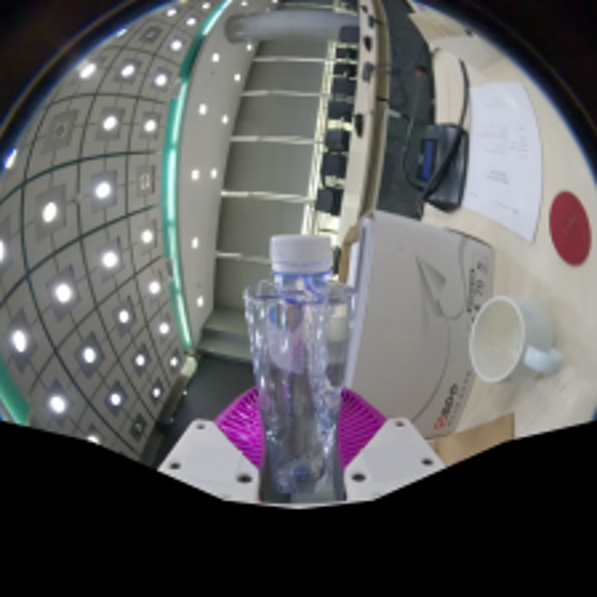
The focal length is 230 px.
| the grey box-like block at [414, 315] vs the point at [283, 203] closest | the grey box-like block at [414, 315] |
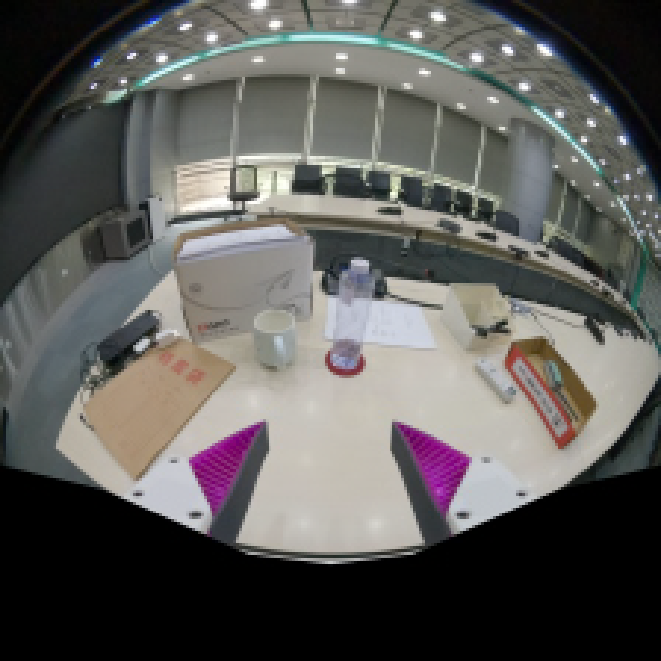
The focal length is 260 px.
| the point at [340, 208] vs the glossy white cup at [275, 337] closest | the glossy white cup at [275, 337] |
